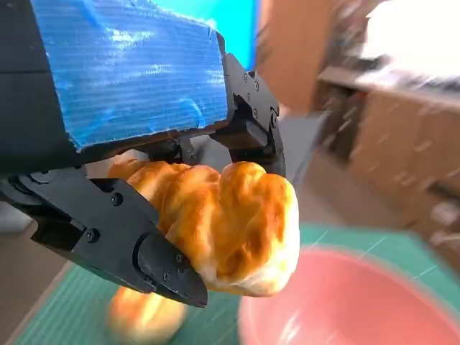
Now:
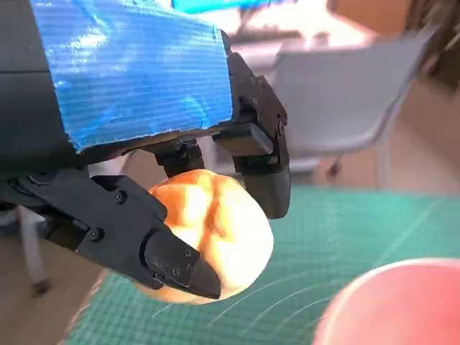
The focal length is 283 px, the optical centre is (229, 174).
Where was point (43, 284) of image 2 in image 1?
out of view
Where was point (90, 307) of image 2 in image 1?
[44, 306]
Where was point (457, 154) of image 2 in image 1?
[349, 213]
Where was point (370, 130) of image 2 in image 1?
hidden
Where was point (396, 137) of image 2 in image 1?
[305, 196]
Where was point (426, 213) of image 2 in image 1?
[322, 239]
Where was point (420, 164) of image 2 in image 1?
[323, 220]
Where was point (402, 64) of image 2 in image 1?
[308, 135]
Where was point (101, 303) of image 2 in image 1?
[56, 303]
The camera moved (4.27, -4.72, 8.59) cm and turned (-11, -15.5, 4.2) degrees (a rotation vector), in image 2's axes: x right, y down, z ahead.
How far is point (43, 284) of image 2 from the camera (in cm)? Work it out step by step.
Match in image 1: out of view, so can't triangulate
Depth by eye ≈ 115.3 cm
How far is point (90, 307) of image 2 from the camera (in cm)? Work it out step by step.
Match in image 1: (44, 306)
Lens distortion: small
With the camera's turn undone = (44, 306) rotated by (11, 15.5, -4.2) degrees = (153, 242)
Shift in y = 242 - 307 = -65 px
Pixels from centre = 242 - 174 = 68 px
Depth = (focal length × move down - pixels from centre × move ahead) / shift = (283 × (-4.72) - 68 × 8.59) / (-65) = (-1335.76 - 584.12) / (-65) = -1919.88 / (-65) = 29.5 cm
